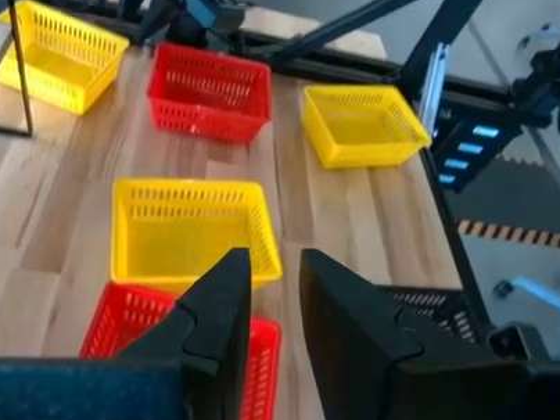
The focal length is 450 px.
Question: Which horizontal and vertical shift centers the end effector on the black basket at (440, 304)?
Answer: right 0.20 meters; down 0.22 meters

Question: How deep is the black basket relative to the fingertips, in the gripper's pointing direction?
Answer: 0.31 meters

